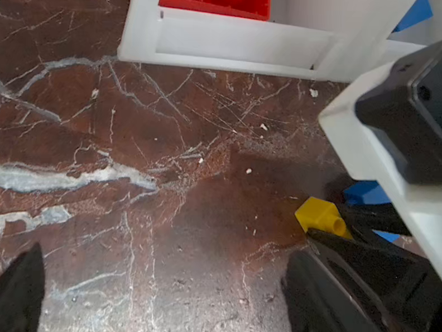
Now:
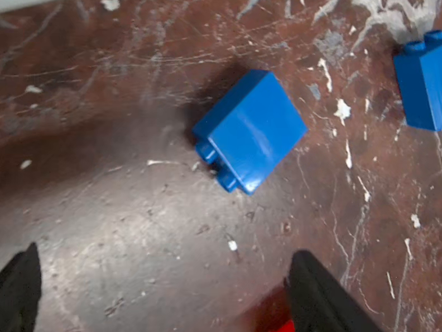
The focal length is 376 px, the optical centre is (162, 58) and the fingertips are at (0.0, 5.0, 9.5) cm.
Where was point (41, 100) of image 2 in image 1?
[265, 135]
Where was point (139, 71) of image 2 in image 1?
[319, 140]
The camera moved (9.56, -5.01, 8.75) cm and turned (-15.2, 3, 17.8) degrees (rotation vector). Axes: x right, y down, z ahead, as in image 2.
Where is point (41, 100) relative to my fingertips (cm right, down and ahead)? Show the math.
Match in image 1: (265, 135)
Lens distortion: small
With the camera's turn undone = (265, 135) rotated by (15.2, -3, -17.8) degrees = (246, 4)
Shift in x = 246 − 41 = 205 px
Pixels from centre = 246 − 162 = 84 px
Depth = (focal length × move right − pixels from centre × move ahead) / shift = (376 × 9.56 − 84 × 8.75) / 205 = (3594.56 − 735) / 205 = 2859.56 / 205 = 13.9 cm
Right of the camera = (x − centre x) × depth / focal length = (41 − 162) × 13.9 / 376 = -4.5 cm
Down from the camera = (y − centre y) × depth / focal length = (100 − 58) × 13.9 / 376 = 1.6 cm
Offset = (right, down, depth) − fingertips = (-4.5, 1.6, 13.9) − (0.0, 5.0, 9.5) = (-4.5, -3.4, 4.4) cm
Between the fingers? no
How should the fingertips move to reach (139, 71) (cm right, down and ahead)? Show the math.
Match in image 1: (319, 140)
Lens distortion: small
With the camera's turn undone = (319, 140) rotated by (15.2, -3, -17.8) degrees = (298, -7)
Shift in x = 298 − 139 = 159 px
Pixels from centre = 298 − 162 = 136 px
Depth = (focal length × move right − pixels from centre × move ahead) / shift = (376 × 9.56 − 136 × 8.75) / 159 = (3594.56 − 1190) / 159 = 2404.56 / 159 = 15.1 cm
Right of the camera = (x − centre x) × depth / focal length = (139 − 162) × 15.1 / 376 = -0.9 cm
Down from the camera = (y − centre y) × depth / focal length = (71 − 58) × 15.1 / 376 = 0.5 cm
Offset = (right, down, depth) − fingertips = (-0.9, 0.5, 15.1) − (0.0, 5.0, 9.5) = (-0.9, -4.5, 5.6) cm
Between the fingers? no
